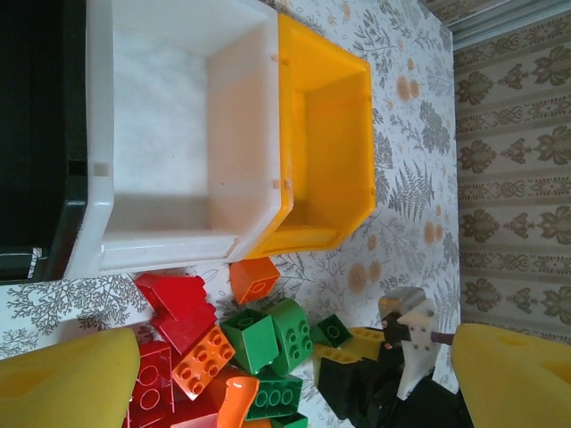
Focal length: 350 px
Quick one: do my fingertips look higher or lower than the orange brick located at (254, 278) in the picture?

The fingertips are lower in the picture.

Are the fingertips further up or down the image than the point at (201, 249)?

The fingertips are further down in the image.

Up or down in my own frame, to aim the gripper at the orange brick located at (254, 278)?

Shift down.

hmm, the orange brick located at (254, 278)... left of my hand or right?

The answer is left.

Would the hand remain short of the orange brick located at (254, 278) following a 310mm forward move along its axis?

No

